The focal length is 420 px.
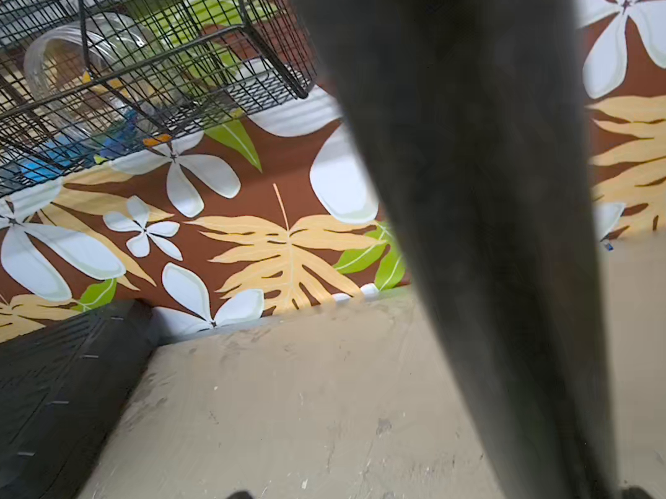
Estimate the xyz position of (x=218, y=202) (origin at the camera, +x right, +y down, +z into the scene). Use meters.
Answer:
(-0.133, -0.053, 0.579)

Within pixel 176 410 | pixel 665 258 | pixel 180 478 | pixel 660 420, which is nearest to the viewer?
pixel 660 420

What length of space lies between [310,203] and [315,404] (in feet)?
0.74

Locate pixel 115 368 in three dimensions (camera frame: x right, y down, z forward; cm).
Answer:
(-27.0, 14.8, 62.1)

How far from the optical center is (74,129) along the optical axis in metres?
0.41

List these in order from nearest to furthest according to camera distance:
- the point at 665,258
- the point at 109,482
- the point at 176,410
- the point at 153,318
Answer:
1. the point at 665,258
2. the point at 109,482
3. the point at 176,410
4. the point at 153,318

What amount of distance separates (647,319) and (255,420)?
1.394ft

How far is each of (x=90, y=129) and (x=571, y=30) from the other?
1.426ft

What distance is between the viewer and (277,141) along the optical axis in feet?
1.67

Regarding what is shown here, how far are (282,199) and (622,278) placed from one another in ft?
1.34

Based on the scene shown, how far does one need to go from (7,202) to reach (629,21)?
0.76 metres

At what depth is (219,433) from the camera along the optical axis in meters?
0.50

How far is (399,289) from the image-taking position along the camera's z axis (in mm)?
559

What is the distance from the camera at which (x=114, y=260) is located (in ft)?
2.23

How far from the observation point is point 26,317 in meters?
0.80

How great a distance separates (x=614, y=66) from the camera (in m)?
0.37

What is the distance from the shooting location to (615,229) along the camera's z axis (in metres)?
0.45

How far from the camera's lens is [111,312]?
2.213 ft

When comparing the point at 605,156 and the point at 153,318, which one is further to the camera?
the point at 153,318

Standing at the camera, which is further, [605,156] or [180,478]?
[180,478]

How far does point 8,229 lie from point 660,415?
0.81 m

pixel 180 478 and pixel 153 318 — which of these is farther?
pixel 153 318

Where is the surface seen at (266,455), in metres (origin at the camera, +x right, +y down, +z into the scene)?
(-0.062, 0.197, 0.442)
